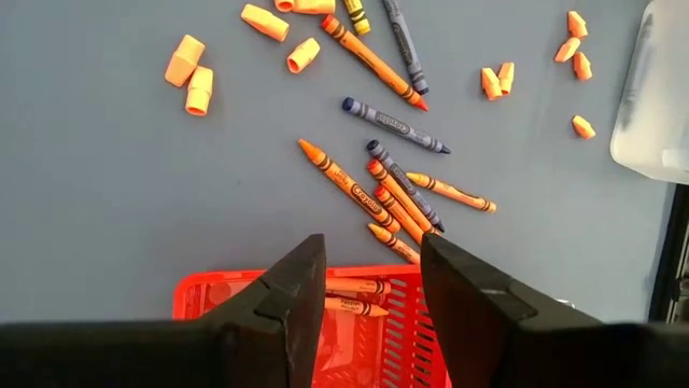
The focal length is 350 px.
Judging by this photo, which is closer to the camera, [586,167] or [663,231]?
[586,167]

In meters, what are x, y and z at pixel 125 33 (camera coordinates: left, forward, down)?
(0.104, 0.166, -0.076)

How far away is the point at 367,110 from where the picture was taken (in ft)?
0.73

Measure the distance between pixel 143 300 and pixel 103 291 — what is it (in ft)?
0.06

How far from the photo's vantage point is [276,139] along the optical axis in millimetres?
204

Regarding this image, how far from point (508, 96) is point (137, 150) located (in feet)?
0.88

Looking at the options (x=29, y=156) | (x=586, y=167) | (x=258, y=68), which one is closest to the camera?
(x=29, y=156)

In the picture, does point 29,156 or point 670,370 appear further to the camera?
point 29,156

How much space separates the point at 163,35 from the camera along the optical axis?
6.80 inches

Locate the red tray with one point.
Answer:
[215, 302]

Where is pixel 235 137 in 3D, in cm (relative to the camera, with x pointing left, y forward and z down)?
(6.0, 19.3, -3.1)

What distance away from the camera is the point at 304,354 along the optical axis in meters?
0.07

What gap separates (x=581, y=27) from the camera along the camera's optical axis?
30.0cm

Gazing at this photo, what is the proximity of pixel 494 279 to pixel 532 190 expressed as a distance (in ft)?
0.90

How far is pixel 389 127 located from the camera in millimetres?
231

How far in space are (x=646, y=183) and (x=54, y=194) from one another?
533 millimetres

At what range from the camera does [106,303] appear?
174 millimetres

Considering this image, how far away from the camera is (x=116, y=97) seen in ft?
0.55
